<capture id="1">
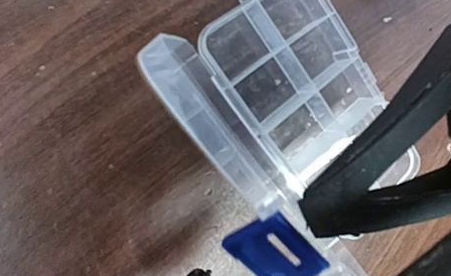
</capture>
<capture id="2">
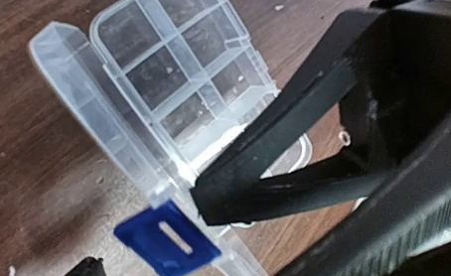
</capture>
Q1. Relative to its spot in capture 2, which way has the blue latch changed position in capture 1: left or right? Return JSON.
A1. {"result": "right"}

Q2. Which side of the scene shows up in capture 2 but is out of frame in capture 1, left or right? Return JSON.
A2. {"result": "right"}

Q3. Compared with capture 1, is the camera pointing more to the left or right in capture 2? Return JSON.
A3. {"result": "right"}

